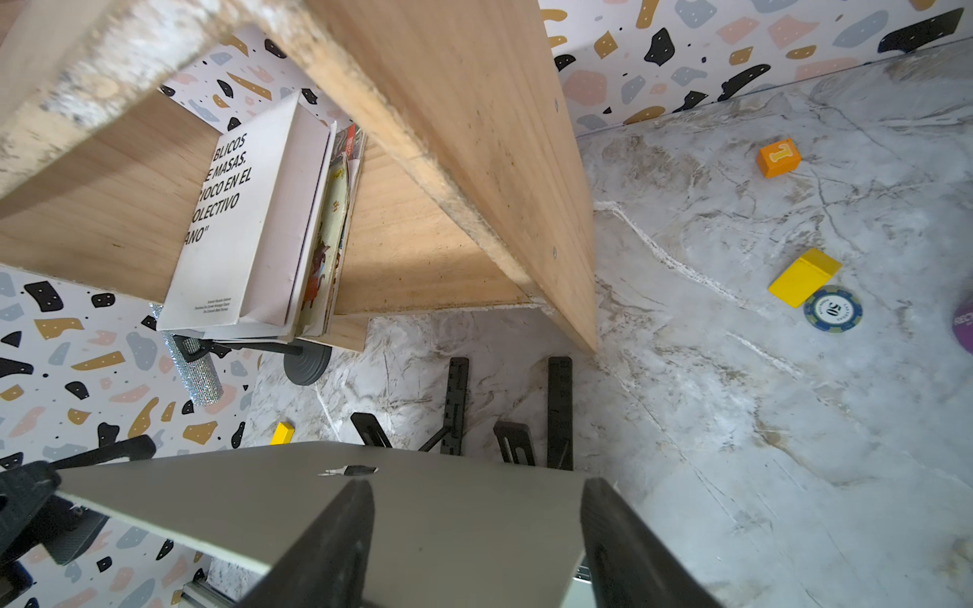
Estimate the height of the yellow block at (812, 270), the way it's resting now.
approx. 1.1 in
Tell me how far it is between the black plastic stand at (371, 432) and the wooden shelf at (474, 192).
approx. 11.2 in
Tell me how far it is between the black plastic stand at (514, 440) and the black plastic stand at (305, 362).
approx. 19.6 in
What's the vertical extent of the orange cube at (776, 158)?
approx. 0.8 in
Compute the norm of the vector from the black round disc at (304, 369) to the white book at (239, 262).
approx. 14.9 in
